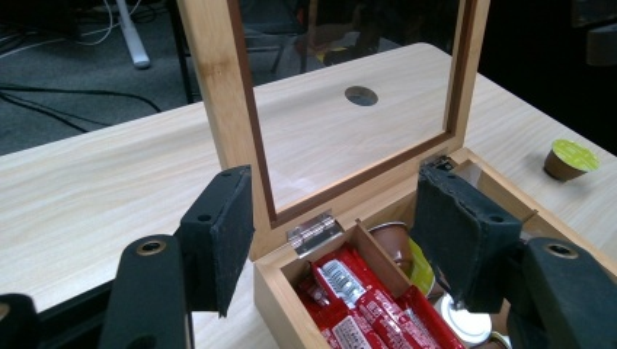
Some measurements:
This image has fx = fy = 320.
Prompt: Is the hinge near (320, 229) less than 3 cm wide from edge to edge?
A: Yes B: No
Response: A: Yes

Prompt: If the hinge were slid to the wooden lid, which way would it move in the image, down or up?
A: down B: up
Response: B: up

